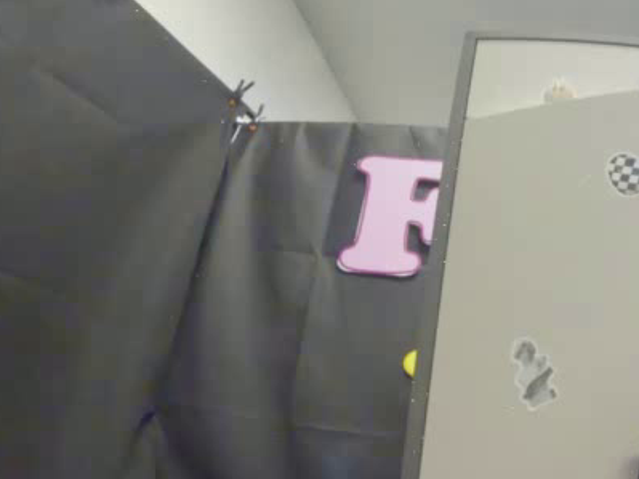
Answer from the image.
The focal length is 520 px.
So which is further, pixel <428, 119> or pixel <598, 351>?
pixel <428, 119>
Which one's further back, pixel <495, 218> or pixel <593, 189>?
pixel <495, 218>
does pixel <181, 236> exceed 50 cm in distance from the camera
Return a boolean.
True
